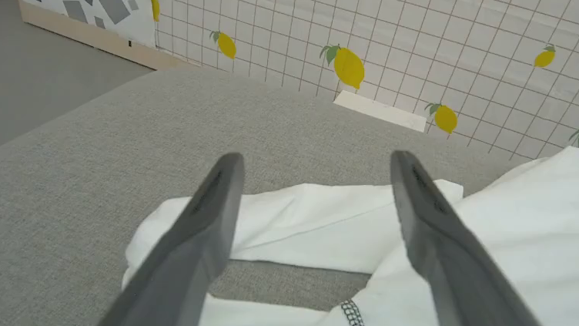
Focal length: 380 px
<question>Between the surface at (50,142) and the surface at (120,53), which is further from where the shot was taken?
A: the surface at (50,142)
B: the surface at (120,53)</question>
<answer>B</answer>
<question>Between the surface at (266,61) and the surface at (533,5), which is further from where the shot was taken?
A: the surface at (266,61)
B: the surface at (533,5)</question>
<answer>A</answer>
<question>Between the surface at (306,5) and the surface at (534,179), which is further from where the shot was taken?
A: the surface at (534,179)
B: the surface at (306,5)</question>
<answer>B</answer>
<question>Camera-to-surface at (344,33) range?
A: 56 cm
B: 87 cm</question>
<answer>B</answer>
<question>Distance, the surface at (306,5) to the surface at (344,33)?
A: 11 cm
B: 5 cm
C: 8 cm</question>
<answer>A</answer>
